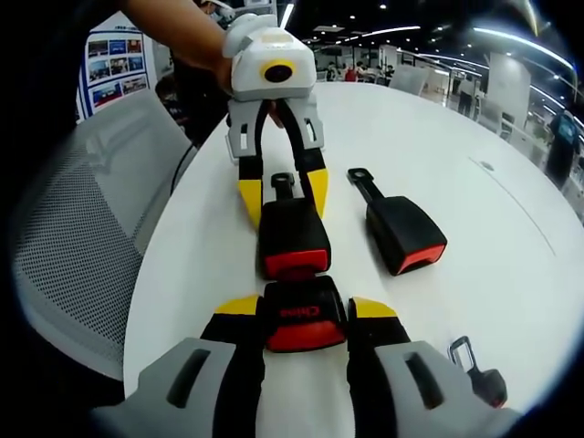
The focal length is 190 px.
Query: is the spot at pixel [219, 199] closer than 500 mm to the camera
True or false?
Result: true
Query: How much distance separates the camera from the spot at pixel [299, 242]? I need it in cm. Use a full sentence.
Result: The distance from the camera to the spot at pixel [299, 242] is 13.5 cm.
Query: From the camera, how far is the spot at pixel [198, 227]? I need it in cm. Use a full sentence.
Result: From where the picture was taken, the spot at pixel [198, 227] is about 19.8 cm away.
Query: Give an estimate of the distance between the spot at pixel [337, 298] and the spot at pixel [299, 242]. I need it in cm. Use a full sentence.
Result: The vector from the spot at pixel [337, 298] to the spot at pixel [299, 242] has a length of 4.8 cm.
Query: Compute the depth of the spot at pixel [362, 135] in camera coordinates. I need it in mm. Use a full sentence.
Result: The spot at pixel [362, 135] sits 369 mm from the camera.
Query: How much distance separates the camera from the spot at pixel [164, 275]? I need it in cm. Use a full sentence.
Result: The spot at pixel [164, 275] appears at a camera distance of 15.0 cm.
